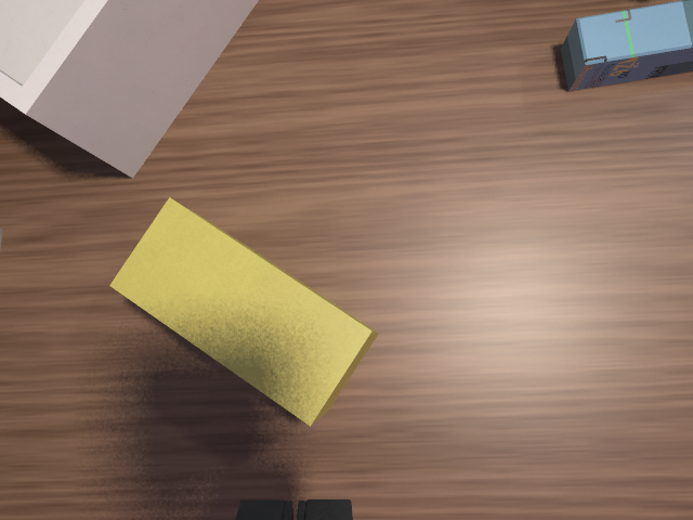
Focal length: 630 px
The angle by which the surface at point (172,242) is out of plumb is 90°.
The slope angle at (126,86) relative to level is 90°.
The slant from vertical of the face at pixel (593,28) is 90°.
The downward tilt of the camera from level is 81°.
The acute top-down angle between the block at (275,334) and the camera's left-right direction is 33°.
